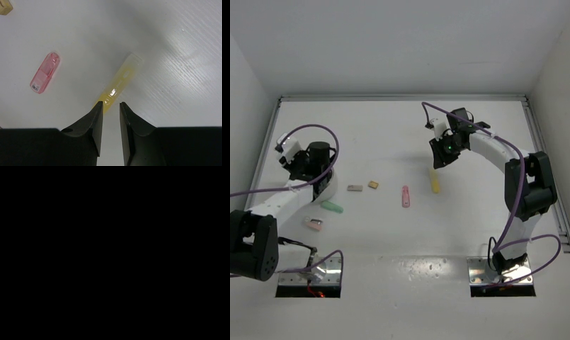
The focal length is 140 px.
Is it more than 20 centimetres from the camera to the spot at pixel column 26, row 48?
A. No B. Yes
B

Is it more than 40 centimetres from the camera to the yellow marker at column 121, row 80?
A. No B. Yes
A

Is it more than 40 centimetres from the camera to the spot at pixel column 149, row 17?
A. Yes B. No
B

Is it more than 11 centimetres from the camera to the pink marker at column 45, row 72?
A. Yes B. No
A

Is it more than 40 centimetres from the camera to the spot at pixel column 210, row 46?
A. Yes B. No
B

